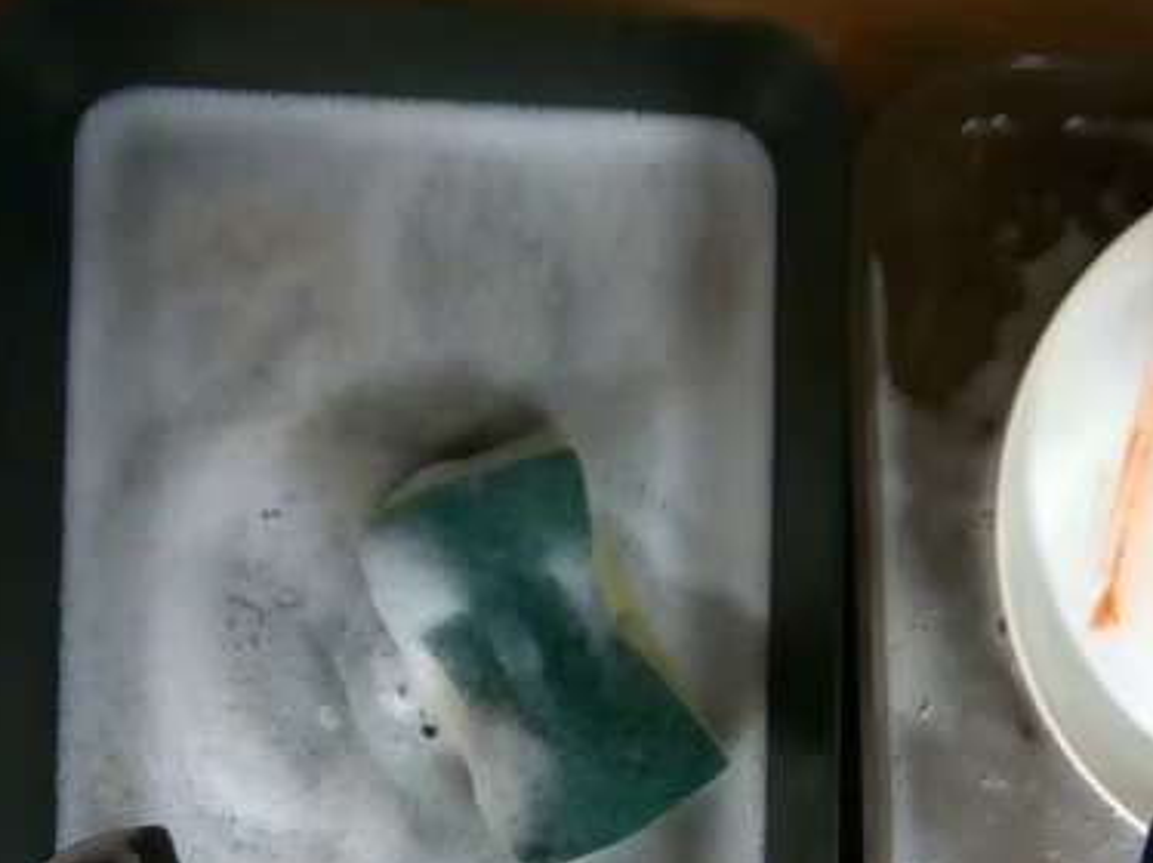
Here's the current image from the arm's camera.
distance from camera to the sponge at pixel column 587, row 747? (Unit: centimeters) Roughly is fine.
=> Its depth is about 22 cm.
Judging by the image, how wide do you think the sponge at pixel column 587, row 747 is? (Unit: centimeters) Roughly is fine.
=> I'd say 5 cm.
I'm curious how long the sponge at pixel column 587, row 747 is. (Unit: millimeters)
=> close to 91 mm
